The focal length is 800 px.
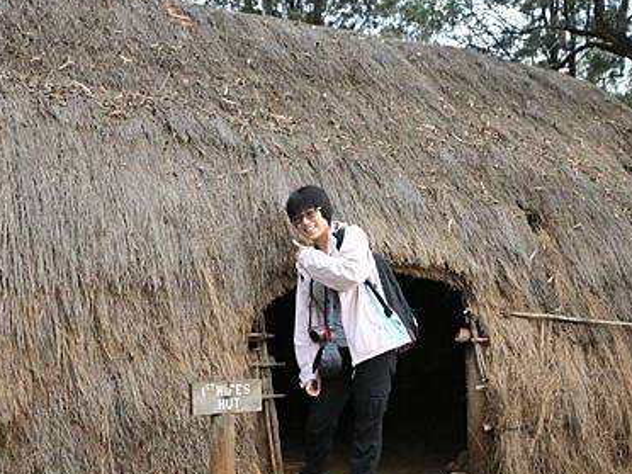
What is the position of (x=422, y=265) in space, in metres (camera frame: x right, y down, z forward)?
(0.77, 0.21, 5.85)

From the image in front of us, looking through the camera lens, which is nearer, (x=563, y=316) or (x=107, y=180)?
(x=107, y=180)

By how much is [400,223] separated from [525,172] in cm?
178

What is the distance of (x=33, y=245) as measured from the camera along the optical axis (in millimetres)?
4661

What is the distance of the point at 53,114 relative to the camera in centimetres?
538

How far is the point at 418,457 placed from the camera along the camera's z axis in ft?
23.2

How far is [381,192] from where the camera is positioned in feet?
20.1

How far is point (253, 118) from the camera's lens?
6.24 meters

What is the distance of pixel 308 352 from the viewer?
484 cm

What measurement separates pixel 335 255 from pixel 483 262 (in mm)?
1869

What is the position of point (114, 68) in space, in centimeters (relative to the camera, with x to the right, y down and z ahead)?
(-154, -129, 614)

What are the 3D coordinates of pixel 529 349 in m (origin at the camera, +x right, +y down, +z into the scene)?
(1.58, 0.84, 6.01)

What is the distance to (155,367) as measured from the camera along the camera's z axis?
470cm

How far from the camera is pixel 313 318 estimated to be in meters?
4.90

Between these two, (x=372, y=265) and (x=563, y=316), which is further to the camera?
(x=563, y=316)

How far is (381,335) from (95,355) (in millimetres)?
1656

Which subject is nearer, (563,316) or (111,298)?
(111,298)

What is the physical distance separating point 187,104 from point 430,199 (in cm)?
201

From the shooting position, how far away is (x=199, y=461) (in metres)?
4.65

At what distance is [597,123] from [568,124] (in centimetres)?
62

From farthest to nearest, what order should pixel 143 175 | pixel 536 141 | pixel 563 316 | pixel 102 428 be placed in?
pixel 536 141, pixel 563 316, pixel 143 175, pixel 102 428

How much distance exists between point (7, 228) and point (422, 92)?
4.44 meters

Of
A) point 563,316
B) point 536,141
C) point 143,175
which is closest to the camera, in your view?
point 143,175
